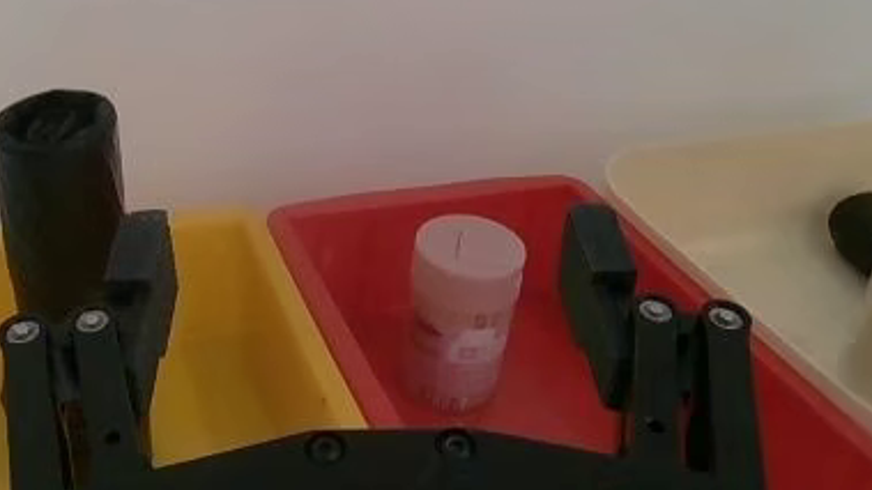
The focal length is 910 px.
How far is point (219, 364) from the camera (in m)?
0.485
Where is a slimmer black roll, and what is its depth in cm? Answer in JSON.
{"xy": [56, 146], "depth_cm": 31.2}
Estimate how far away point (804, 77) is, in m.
0.625
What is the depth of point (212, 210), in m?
0.478
